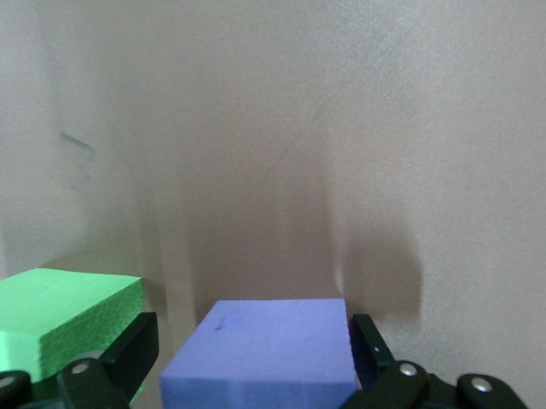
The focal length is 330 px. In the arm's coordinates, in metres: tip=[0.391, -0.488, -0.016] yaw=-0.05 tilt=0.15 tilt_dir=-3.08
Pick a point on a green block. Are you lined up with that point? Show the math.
Green block: pixel (68, 319)
Spot straight below the gripper: (254, 332)
Error right in the image ≈ -0.056 m
Error up in the image ≈ 0.028 m
Image right, in the arm's axes = (cos(yaw), sin(yaw)) = (cos(-0.05), sin(-0.05)) = (0.999, -0.050)
Image up, in the arm's axes = (-sin(yaw), cos(yaw)) = (0.050, 0.999)
Move = error right * image right + error up * image up = -0.056 * (0.999, -0.050) + 0.028 * (0.050, 0.999) = (-0.055, 0.031) m
Target = tip + move = (0.391, -0.488) + (-0.055, 0.031) = (0.336, -0.457) m
Distance to move = sqrt((-0.055)^2 + 0.031^2) = 0.063 m
Lined up (within 0.02 m)? 0.063 >= 0.02, so no
